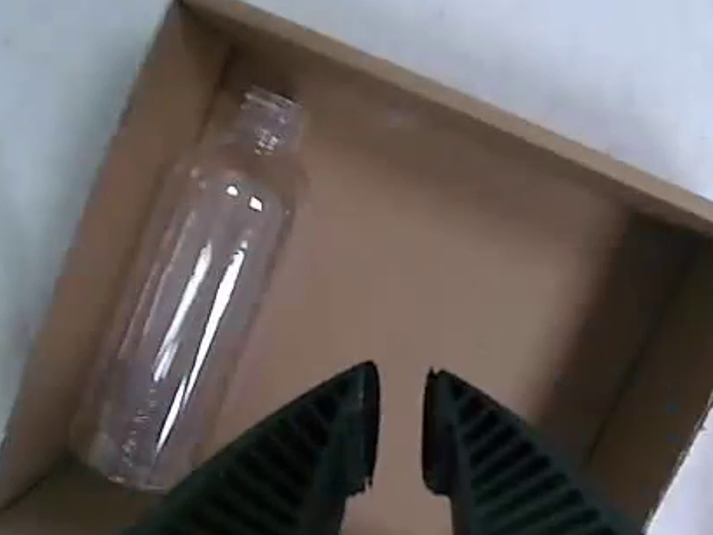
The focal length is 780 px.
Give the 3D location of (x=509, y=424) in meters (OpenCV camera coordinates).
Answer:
(0.023, 0.024, 0.116)

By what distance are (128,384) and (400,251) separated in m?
0.10

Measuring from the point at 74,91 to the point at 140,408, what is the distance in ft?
0.33

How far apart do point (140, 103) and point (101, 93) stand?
4.5 cm

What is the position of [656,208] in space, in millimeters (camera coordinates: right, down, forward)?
(79, -16, 202)

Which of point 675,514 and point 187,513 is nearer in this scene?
point 187,513

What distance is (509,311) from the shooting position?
241mm

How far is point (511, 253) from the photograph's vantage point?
24.1 centimetres

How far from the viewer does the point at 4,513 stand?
22.8 cm

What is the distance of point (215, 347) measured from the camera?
25.5 centimetres

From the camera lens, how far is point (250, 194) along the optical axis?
0.25m

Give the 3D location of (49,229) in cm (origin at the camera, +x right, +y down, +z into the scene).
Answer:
(-9.5, -1.2, 25.6)

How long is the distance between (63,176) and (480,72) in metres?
0.13

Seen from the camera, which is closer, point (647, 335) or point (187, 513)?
point (187, 513)

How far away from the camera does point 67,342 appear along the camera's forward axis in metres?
0.23

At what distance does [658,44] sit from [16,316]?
0.21 metres

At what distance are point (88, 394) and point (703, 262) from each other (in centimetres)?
19.2

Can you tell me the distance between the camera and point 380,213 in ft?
0.81

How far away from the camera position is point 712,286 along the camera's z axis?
0.682 feet

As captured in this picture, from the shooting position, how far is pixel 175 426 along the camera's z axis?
9.99 inches
